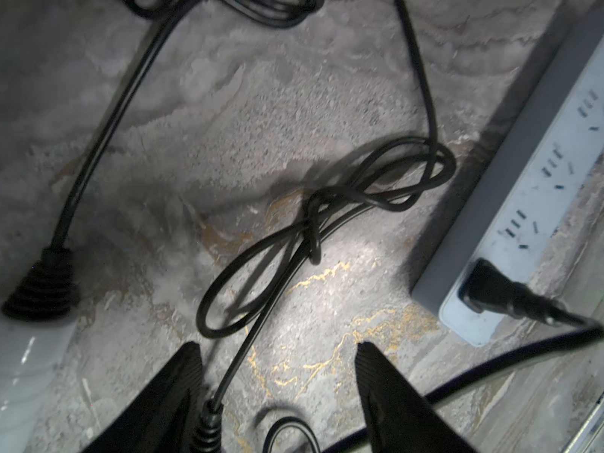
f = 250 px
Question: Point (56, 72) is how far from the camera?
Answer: It's 11.1 cm away.

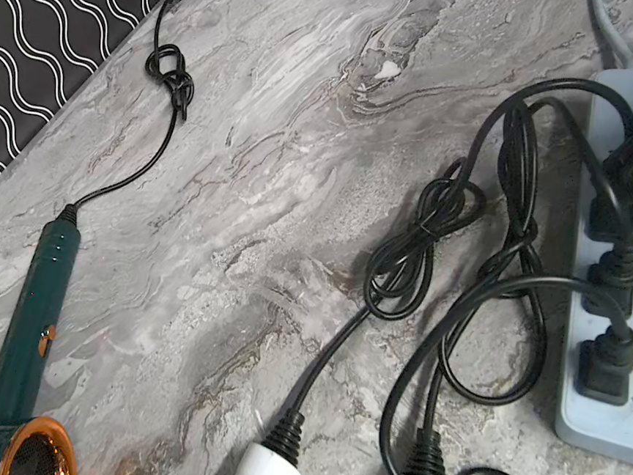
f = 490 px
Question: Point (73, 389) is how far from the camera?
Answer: It's 32.8 cm away.

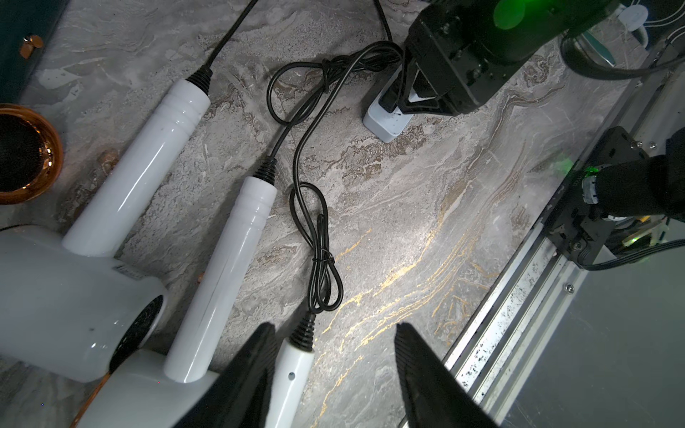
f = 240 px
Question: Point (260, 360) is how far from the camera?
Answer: It's 7.9 cm away.

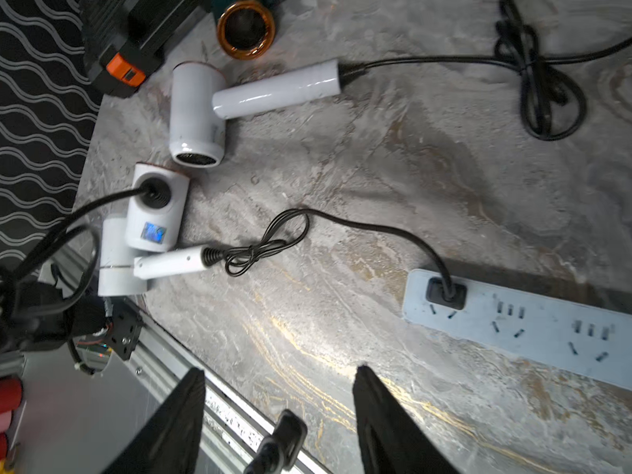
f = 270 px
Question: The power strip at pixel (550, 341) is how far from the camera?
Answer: It's 21.2 cm away.

